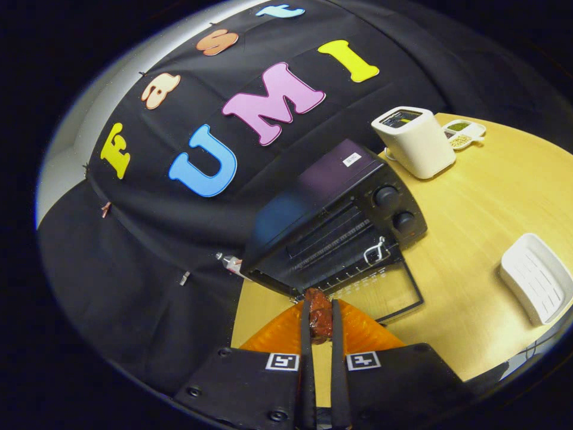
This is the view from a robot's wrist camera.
**Question:** The white toaster at (416, 143) is how far from the camera?
[1] 15.0 centimetres [2] 30.5 centimetres [3] 7.3 centimetres [4] 62.2 centimetres
**Answer:** [2]

**Question:** Find the distance between point (208, 124) and the camera.
[1] 73.7 centimetres [2] 50.2 centimetres
**Answer:** [1]

**Question:** Which one's further back, the wooden table at (485, 238) or point (246, 85)?
[1] the wooden table at (485, 238) [2] point (246, 85)
**Answer:** [2]

**Question:** So how far is the white toaster at (416, 143) from point (421, 240)?
[1] 22.7 centimetres [2] 45.8 centimetres [3] 11.3 centimetres
**Answer:** [1]

